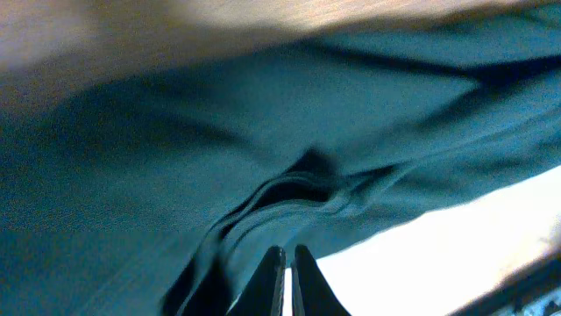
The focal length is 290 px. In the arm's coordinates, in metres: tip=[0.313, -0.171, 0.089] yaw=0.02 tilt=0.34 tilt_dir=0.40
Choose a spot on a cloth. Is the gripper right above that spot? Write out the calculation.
Cloth: pixel (294, 144)
Spot straight below the gripper: (236, 168)
Gap right in the image ≈ 0.039 m
Gap up in the image ≈ 0.010 m
Image right, in the arm's axes = (cos(yaw), sin(yaw)) = (cos(0.02), sin(0.02)) = (1.000, 0.020)
Image up, in the arm's axes = (-sin(yaw), cos(yaw)) = (-0.020, 1.000)
Move = gap right × image right + gap up × image up = 0.039 × (1.000, 0.020) + 0.010 × (-0.020, 1.000) = (0.039, 0.011) m
New position = tip + move = (0.313, -0.171) + (0.039, 0.011) = (0.352, -0.160) m
Distance to move = √(0.039² + 0.011²) = 0.041 m
Lined up (within 0.02 m)? 0.041 ≥ 0.02, so no
